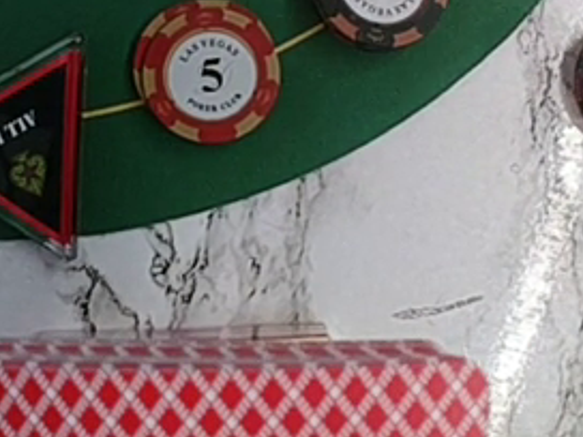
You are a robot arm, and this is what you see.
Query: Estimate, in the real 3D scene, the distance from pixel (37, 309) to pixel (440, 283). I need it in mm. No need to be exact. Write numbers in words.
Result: one hundred twenty-six millimetres
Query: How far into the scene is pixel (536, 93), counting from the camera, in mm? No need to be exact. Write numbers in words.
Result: two hundred twenty millimetres
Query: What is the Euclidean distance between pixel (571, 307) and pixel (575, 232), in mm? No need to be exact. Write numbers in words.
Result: twenty-four millimetres
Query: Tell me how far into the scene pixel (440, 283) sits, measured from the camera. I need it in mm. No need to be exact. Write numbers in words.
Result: two hundred twenty millimetres
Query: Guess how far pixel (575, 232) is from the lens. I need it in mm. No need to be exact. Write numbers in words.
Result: two hundred twenty-one millimetres
